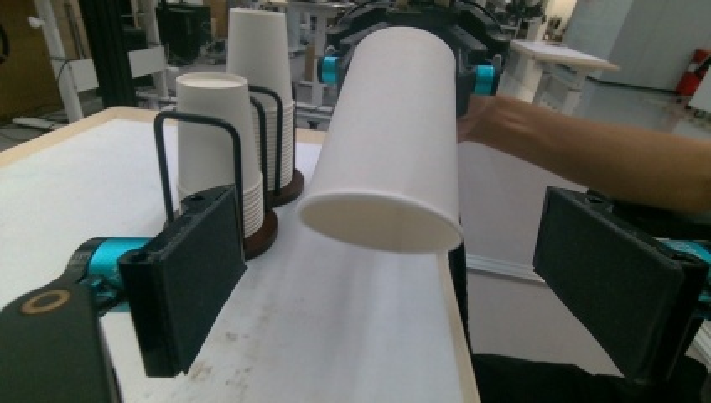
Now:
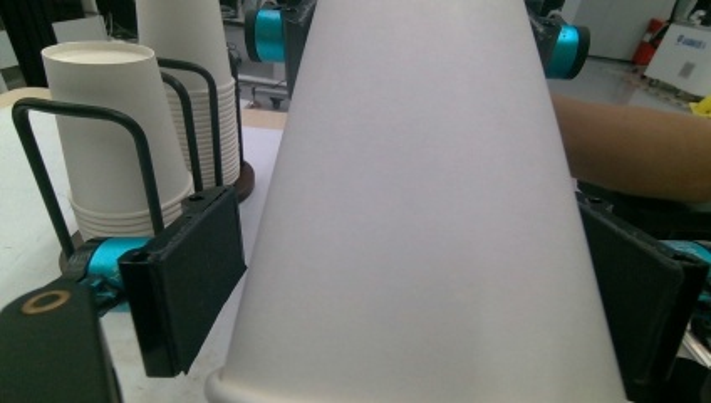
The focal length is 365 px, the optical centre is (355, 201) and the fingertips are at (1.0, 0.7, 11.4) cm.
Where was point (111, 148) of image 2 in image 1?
[215, 148]
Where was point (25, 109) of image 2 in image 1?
[163, 118]
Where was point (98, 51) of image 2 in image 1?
[209, 79]
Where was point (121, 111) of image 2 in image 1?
[226, 120]
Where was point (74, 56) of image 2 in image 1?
[197, 82]
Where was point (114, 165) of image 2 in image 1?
[215, 160]
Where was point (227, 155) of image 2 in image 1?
[285, 161]
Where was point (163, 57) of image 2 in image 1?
[245, 83]
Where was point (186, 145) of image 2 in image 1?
[260, 151]
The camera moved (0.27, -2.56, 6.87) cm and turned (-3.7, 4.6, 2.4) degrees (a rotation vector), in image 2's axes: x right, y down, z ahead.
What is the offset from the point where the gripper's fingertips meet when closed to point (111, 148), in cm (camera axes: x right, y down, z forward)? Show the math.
In image 1: (215, 148)
Lens distortion: small
Without the rotation = (215, 148) rotated by (3.7, -4.6, -2.4) degrees = (176, 128)
Parallax in x = 176 - 111 = 65 px
Pixels from centre = 176 - 355 = -179 px
Depth = (focal length · move right - pixels from centre · move ahead) / parallax = (365 · 0.27 - (-179) · 6.87) / 65 = (98.55 - (-1229.73)) / 65 = 1328.28 / 65 = 20.4 cm
Right of the camera ≈ -13.8 cm
Down from the camera ≈ -3.0 cm
Offset = (right, down, depth) - fingertips = (-13.8, -3.0, 20.4) - (1.0, 0.7, 11.4) = (-14.8, -3.7, 9.0) cm
Between the fingers? no
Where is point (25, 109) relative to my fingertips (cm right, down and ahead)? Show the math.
In image 1: (163, 118)
Lens distortion: small
Without the rotation = (163, 118) rotated by (3.7, -4.6, -2.4) degrees = (116, 97)
Parallax in x = 116 - 25 = 91 px
Pixels from centre = 116 - 355 = -239 px
Depth = (focal length · move right - pixels from centre · move ahead) / parallax = (365 · 0.27 - (-239) · 6.87) / 91 = (98.55 - (-1641.93)) / 91 = 1740.48 / 91 = 19.1 cm
Right of the camera = (x - centre x) · depth / focal length = (25 - 355) · 19.1 / 365 = -17.3 cm
Down from the camera = (y - centre y) · depth / focal length = (109 - 201) · 19.1 / 365 = -4.8 cm
Offset = (right, down, depth) - fingertips = (-17.3, -4.8, 19.1) - (1.0, 0.7, 11.4) = (-18.3, -5.5, 7.7) cm
Between the fingers? no
